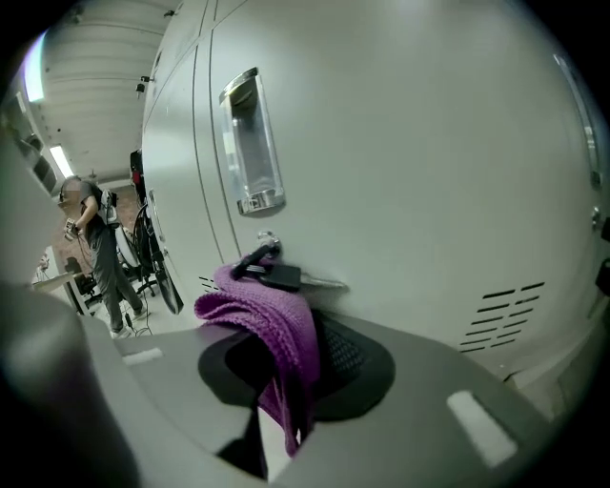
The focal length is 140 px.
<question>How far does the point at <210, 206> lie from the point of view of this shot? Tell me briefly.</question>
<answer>0.122 m.</answer>
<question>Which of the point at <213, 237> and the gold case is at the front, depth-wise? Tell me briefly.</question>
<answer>I can't see the gold case here.</answer>
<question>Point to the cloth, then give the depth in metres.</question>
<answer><272, 319>, 0.068 m</answer>
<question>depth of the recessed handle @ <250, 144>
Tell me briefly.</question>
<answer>It's roughly 0.085 m from the lens.</answer>
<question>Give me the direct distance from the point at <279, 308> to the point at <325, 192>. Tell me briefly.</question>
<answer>I'd say 0.068 m.</answer>
